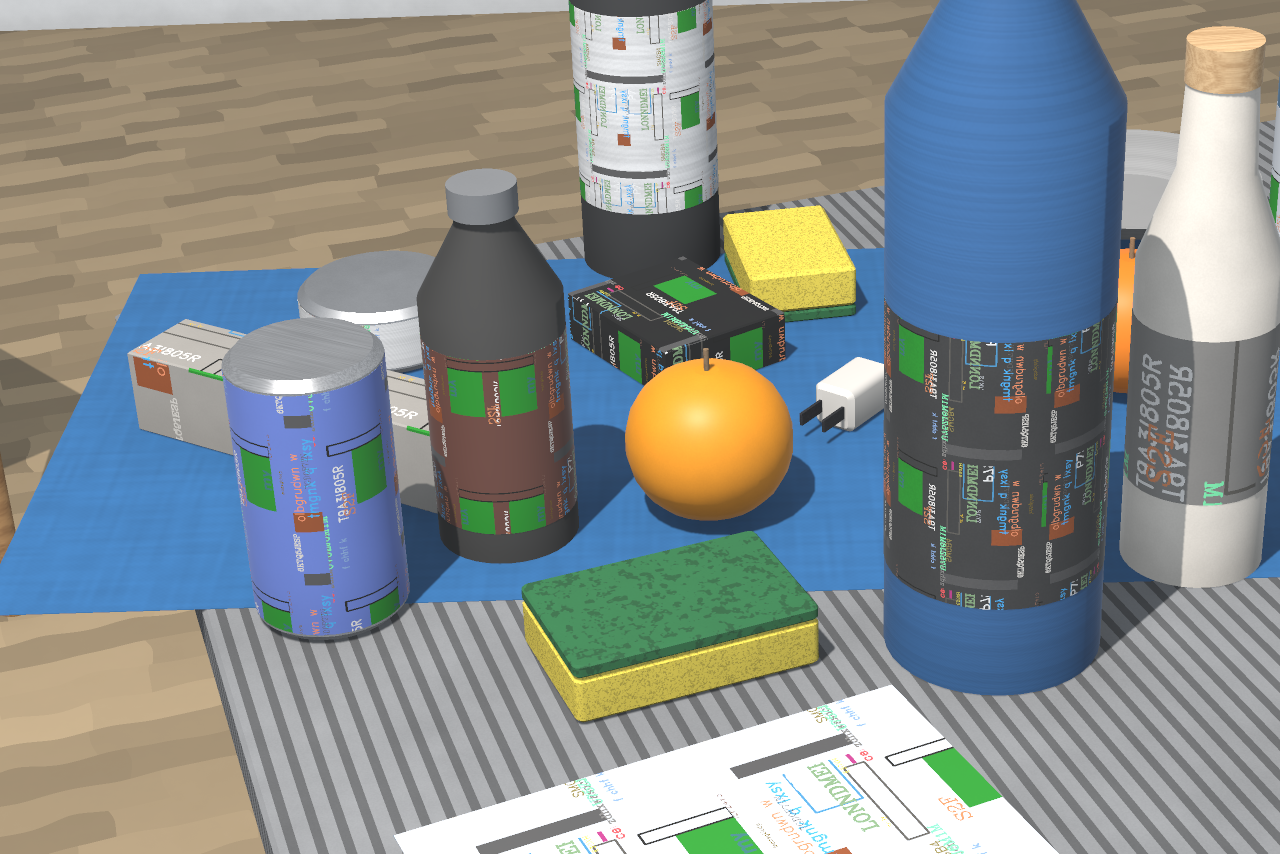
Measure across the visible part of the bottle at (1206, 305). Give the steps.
Physical size ≈ 23.6 cm
Edge pixels: (1191, 587), (1222, 26)
Size in pixels = √((1222 − 1191)² + (587 − 26)²) = 562 px
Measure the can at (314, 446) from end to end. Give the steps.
Physical size ≈ 13.3 cm
Edge pixels: (297, 319), (342, 637)
Size in pixels = √((342 − 297)² + (637 − 319)²) = 321 px
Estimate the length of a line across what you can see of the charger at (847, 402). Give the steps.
Physical size ≈ 2.7 cm
Edge pixels: (829, 376), (861, 422)
Size in pixels = √((861 − 829)² + (422 − 376)²) = 56 px
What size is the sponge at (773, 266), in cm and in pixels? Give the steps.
Physical size ≈ 6.7 cm
Edge pixels: (729, 271), (850, 259)
Size in pixels = √((850 − 729)² + (271 − 259)²) = 122 px
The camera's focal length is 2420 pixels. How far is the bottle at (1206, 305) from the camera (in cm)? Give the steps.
Depth = focal length × physical size ÷ size in pixels = 2420 × 23.6 ÷ 562 = 101.6 cm
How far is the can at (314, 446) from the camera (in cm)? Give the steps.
Depth = focal length × physical size ÷ size in pixels = 2420 × 13.3 ÷ 321 = 100.3 cm
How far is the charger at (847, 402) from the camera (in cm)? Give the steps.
Depth = focal length × physical size ÷ size in pixels = 2420 × 2.7 ÷ 56 = 116.7 cm
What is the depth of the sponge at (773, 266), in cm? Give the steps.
Depth = focal length × physical size ÷ size in pixels = 2420 × 6.7 ÷ 122 = 132.9 cm
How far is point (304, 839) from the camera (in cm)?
89.5
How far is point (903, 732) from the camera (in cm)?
91.7
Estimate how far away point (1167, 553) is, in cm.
101.6
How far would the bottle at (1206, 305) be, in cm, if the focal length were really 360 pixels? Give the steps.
Depth = focal length × physical size ÷ size in pixels = 360 × 23.6 ÷ 562 = 15.1 cm
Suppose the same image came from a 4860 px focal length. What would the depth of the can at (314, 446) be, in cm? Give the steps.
Depth = focal length × physical size ÷ size in pixels = 4860 × 13.3 ÷ 321 = 201.4 cm
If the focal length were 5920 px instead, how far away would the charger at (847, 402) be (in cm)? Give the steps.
Depth = focal length × physical size ÷ size in pixels = 5920 × 2.7 ÷ 56 = 285.4 cm
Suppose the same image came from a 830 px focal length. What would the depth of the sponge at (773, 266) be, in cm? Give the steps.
Depth = focal length × physical size ÷ size in pixels = 830 × 6.7 ÷ 122 = 45.6 cm
